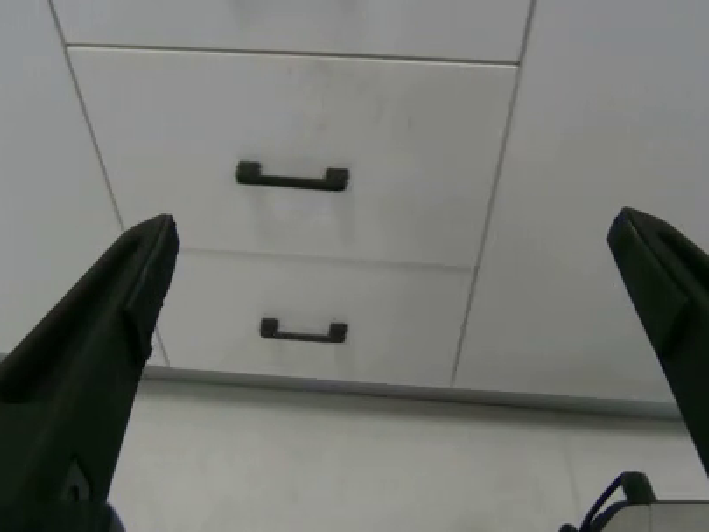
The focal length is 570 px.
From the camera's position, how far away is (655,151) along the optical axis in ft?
1.624

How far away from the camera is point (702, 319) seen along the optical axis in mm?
97

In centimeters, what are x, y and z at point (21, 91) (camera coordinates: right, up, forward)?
(-29.3, 15.3, 50.6)

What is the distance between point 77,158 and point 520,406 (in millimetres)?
661

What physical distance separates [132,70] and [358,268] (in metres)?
0.284

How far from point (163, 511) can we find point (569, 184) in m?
0.619

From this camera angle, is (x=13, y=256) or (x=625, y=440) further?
(x=625, y=440)

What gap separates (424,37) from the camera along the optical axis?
0.444 meters

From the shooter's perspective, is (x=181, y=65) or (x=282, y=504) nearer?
(x=181, y=65)

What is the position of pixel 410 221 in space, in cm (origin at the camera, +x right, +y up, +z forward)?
(5.5, 4.4, 56.4)

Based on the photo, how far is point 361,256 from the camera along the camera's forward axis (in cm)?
59.9

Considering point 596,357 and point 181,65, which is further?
point 596,357

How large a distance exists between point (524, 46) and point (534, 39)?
1.0 centimetres

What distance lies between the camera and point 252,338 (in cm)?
70.2

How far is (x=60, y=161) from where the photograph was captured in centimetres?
55.1

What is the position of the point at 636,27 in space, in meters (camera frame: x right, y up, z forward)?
(0.211, 0.179, 0.427)

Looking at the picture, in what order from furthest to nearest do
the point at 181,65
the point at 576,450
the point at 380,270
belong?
the point at 576,450 → the point at 380,270 → the point at 181,65

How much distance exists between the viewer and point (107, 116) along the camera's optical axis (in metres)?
0.513

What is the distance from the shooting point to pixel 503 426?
2.673 ft

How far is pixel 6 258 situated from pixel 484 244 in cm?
52.6

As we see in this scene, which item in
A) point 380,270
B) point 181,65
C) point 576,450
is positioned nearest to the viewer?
point 181,65

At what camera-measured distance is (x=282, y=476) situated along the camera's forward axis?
2.490 feet

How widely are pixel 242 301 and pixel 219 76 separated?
0.270m
